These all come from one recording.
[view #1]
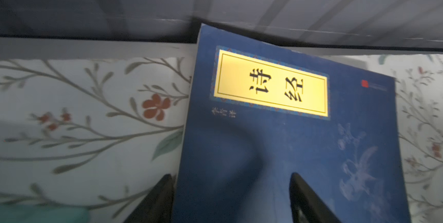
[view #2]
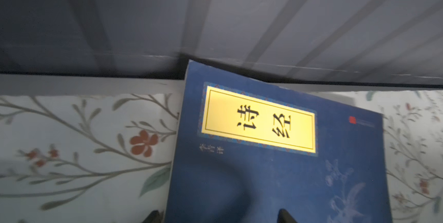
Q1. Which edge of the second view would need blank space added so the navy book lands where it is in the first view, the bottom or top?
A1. Bottom.

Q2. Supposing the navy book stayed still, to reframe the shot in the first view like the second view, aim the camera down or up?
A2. Up.

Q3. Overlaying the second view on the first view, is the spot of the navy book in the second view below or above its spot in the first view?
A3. Below.

